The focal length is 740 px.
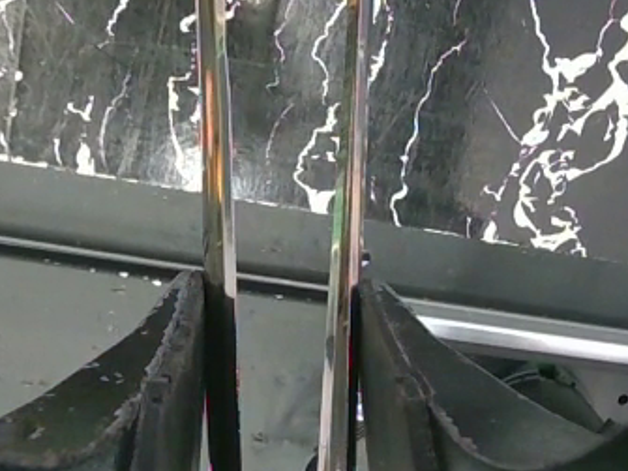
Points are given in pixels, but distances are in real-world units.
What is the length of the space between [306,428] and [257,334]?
0.187 feet

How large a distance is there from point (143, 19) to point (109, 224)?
9.2cm

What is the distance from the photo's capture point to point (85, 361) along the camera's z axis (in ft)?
1.128

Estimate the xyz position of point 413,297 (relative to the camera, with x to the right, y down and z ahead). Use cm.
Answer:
(5.0, 3.1, 37.2)

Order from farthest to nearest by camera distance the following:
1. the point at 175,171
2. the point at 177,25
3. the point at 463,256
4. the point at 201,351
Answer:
1. the point at 463,256
2. the point at 175,171
3. the point at 177,25
4. the point at 201,351

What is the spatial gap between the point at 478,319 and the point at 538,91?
0.119 m

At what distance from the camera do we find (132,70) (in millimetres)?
305

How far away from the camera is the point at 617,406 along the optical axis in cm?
38.4

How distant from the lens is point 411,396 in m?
0.088

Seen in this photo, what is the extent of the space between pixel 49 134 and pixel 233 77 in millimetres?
82

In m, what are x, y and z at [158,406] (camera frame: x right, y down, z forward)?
(-0.018, 0.020, 0.085)

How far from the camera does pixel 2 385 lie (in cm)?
34.1

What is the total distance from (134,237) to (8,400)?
0.099 m

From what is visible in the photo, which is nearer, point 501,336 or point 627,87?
point 627,87

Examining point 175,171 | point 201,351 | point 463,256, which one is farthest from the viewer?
point 463,256

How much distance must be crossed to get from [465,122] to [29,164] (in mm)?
194

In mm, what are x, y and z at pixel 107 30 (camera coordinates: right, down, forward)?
(-85, -85, 298)

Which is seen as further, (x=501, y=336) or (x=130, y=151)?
(x=501, y=336)

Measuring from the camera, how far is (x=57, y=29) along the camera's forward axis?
29.5cm

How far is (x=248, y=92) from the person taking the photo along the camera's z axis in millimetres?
314

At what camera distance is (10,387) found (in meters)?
0.342

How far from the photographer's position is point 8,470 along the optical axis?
0.138ft

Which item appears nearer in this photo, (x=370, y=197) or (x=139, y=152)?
(x=139, y=152)
